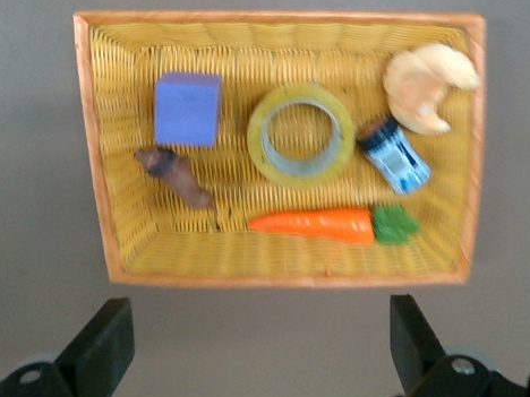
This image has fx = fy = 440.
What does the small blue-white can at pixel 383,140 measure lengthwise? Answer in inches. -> About 3.3 in.
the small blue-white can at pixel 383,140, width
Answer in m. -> About 0.042 m.
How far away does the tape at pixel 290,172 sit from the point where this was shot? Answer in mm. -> About 480 mm.
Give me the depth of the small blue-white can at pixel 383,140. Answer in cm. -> About 46.8 cm.
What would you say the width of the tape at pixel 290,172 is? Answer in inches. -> About 4.4 in.
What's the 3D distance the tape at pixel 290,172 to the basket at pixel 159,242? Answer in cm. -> About 17.7 cm.
